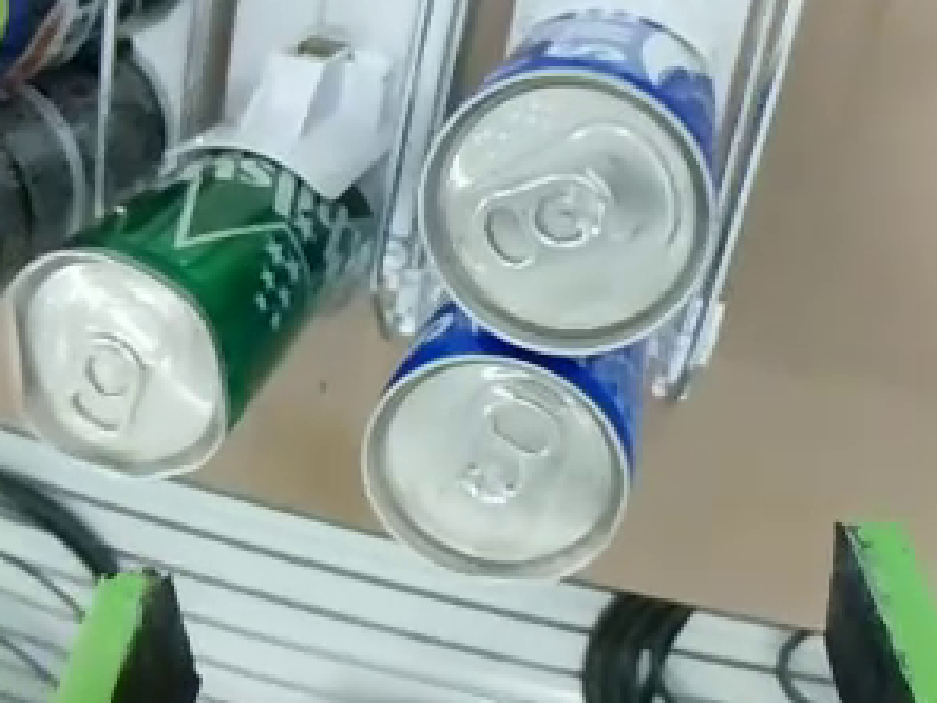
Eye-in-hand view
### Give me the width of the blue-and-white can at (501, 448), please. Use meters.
0.050 m

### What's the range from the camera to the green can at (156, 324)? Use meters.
0.211 m

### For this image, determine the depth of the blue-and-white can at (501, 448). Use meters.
0.213 m

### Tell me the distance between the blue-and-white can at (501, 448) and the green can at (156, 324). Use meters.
0.070 m

